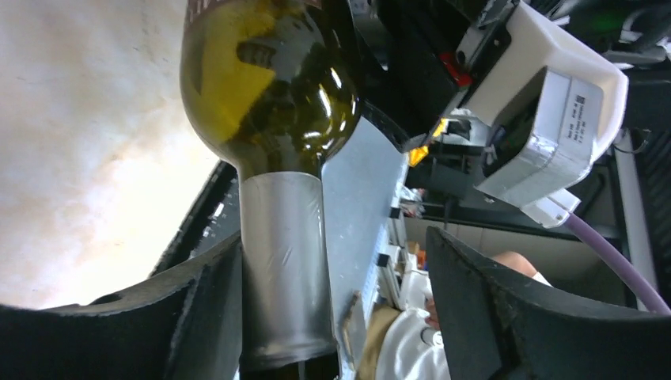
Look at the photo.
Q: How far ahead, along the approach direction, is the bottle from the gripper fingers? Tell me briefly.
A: Roughly 0.4 in ahead of the tips.
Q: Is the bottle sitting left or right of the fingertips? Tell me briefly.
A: Left for the bottle.
